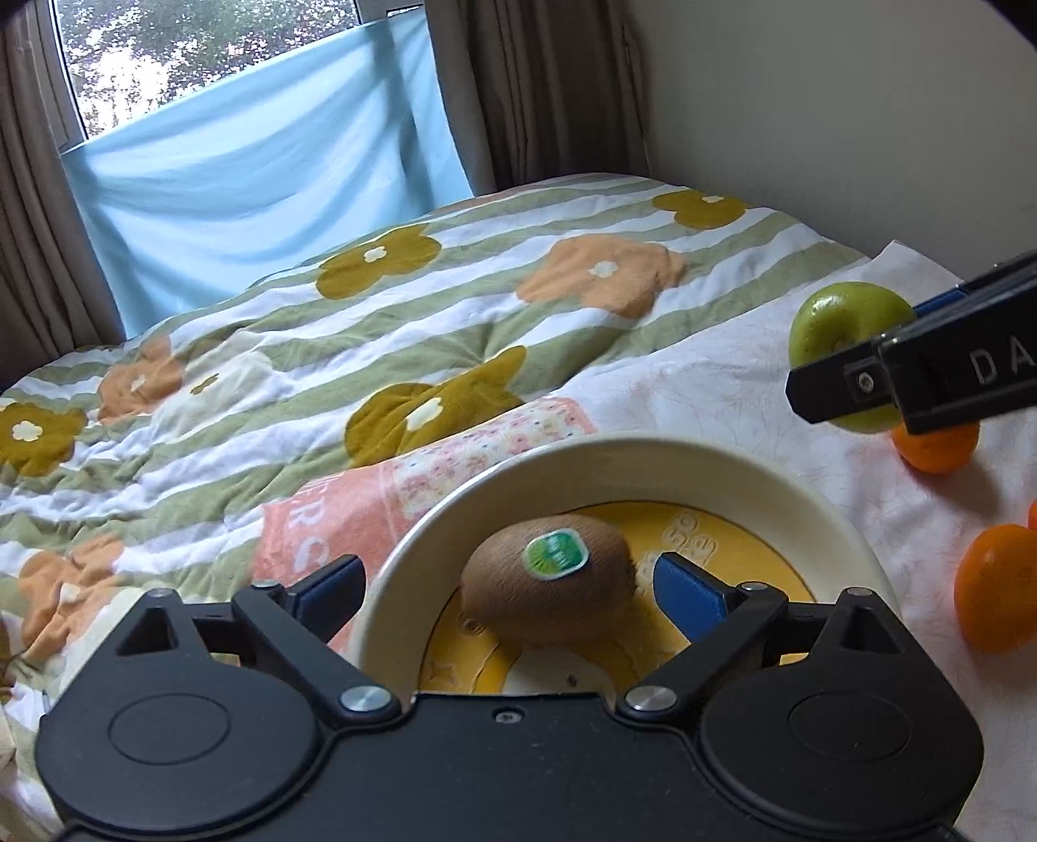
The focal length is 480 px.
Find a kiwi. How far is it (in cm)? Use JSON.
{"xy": [548, 586], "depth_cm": 15.5}
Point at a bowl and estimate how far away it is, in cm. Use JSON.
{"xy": [648, 464], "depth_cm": 20.1}
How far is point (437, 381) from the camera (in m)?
0.625
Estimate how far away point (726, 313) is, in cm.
63.3
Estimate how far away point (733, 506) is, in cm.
18.7
